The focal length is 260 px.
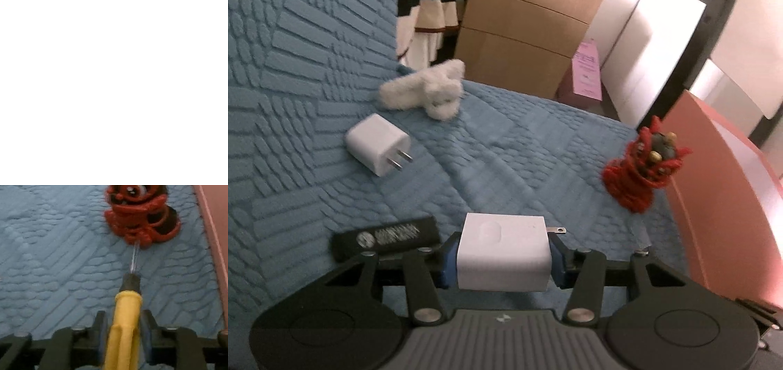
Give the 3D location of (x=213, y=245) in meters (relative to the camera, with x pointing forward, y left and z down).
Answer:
(0.224, -0.091, -0.029)

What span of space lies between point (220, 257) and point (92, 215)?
14.8cm

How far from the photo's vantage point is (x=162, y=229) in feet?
0.803

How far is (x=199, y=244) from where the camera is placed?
0.243 m

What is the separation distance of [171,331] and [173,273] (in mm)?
138

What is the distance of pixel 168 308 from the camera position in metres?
0.207

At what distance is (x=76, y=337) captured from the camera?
9.4 centimetres

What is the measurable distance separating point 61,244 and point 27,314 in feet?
0.281

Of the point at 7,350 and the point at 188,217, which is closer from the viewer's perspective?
the point at 7,350

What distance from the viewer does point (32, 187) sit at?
1.091ft

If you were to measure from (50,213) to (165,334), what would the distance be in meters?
0.238

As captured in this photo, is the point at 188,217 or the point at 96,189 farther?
the point at 96,189

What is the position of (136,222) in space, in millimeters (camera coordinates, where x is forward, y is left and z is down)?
(235, -20, -51)

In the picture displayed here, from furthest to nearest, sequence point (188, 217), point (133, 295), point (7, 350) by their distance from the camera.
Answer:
point (188, 217) > point (133, 295) > point (7, 350)

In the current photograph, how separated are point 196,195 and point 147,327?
0.233 metres

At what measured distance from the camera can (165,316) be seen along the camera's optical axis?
202mm

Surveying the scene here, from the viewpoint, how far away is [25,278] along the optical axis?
238mm

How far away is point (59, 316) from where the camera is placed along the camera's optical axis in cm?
21.2

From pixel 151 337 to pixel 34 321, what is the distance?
5.44 inches

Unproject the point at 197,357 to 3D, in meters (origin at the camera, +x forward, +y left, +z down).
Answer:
(0.074, -0.025, 0.025)

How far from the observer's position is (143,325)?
0.115 meters

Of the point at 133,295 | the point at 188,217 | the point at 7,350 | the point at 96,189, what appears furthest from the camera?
the point at 96,189

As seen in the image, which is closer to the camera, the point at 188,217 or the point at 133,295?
the point at 133,295
